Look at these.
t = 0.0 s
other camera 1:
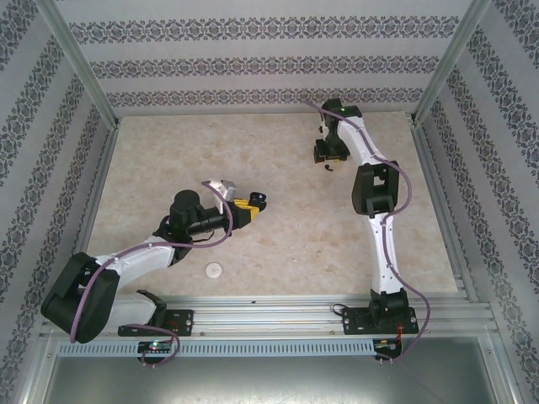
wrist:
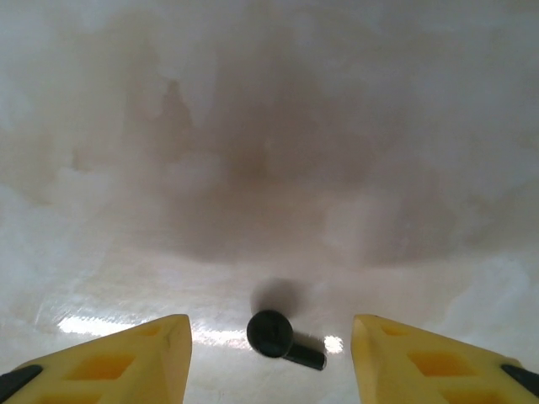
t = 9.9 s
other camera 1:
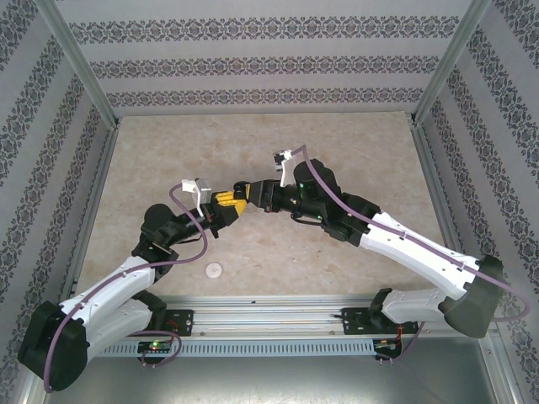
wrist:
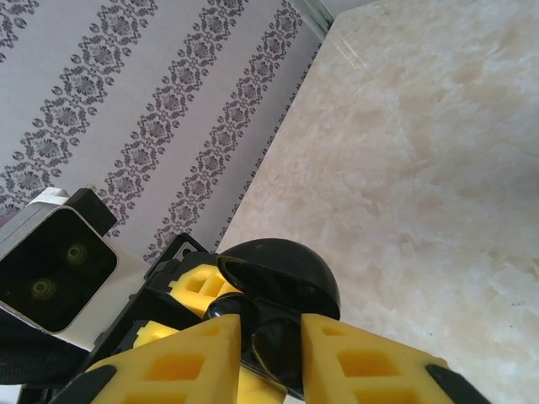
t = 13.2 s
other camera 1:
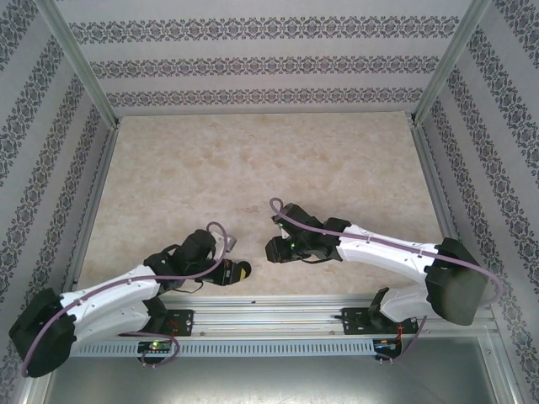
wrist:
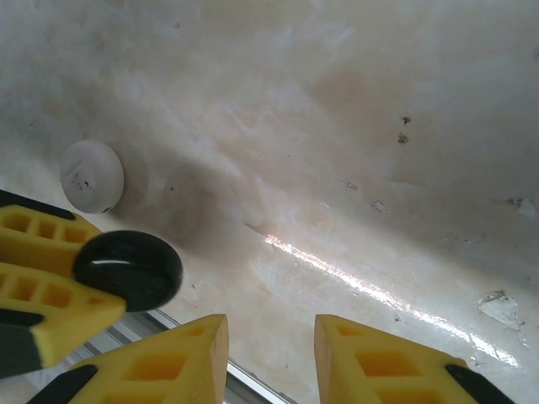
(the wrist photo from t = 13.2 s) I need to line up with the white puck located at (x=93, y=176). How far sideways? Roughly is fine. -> 0.11 m to the left.
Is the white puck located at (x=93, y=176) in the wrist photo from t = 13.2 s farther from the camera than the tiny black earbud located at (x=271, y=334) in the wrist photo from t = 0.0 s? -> Yes.
